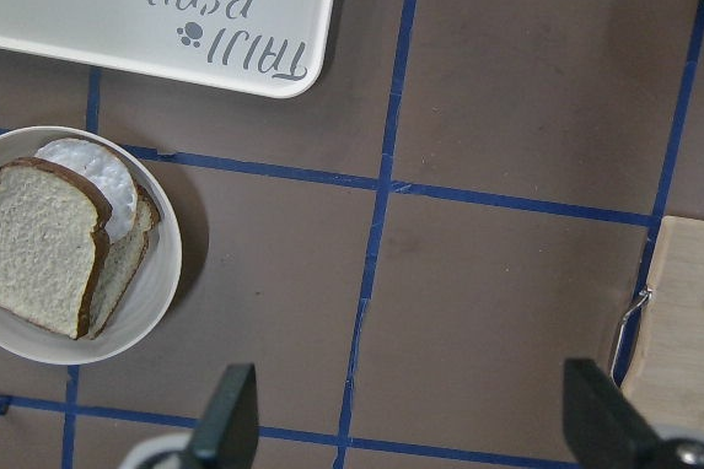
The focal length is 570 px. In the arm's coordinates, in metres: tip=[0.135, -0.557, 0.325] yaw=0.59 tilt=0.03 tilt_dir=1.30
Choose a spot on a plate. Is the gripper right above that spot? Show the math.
Plate: at (145, 302)
Where the gripper would land: (371, 208)
Error right in the picture ≈ -0.192 m
Error up in the picture ≈ -0.073 m
Picture right, in the arm's axes = (cos(yaw), sin(yaw)) = (cos(0.59), sin(0.59)) = (0.831, 0.556)
Picture up, in the arm's axes = (-sin(yaw), cos(yaw)) = (-0.556, 0.831)
Move = error right · picture right + error up · picture up = -0.192 · (0.831, 0.556) + (-0.073) · (-0.556, 0.831) = (-0.119, -0.167) m
Target = tip + move = (0.135, -0.557) + (-0.119, -0.167) = (0.016, -0.724) m
Distance to move = √((-0.119)² + (-0.167)²) = 0.205 m
Lined up (within 0.02 m)? 0.205 ≥ 0.02, so no
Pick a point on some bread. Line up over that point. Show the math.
Bread: at (38, 248)
Where the gripper would land: (371, 208)
Error right in the picture ≈ -0.261 m
Error up in the picture ≈ -0.019 m
Picture right, in the arm's axes = (cos(yaw), sin(yaw)) = (cos(0.59), sin(0.59)) = (0.831, 0.556)
Picture up, in the arm's axes = (-sin(yaw), cos(yaw)) = (-0.556, 0.831)
Move = error right · picture right + error up · picture up = -0.261 · (0.831, 0.556) + (-0.019) · (-0.556, 0.831) = (-0.206, -0.161) m
Target = tip + move = (0.135, -0.557) + (-0.206, -0.161) = (-0.071, -0.718) m
Distance to move = √((-0.206)² + (-0.161)²) = 0.261 m
Already lined up (within 0.02 m)? 0.261 ≥ 0.02, so no
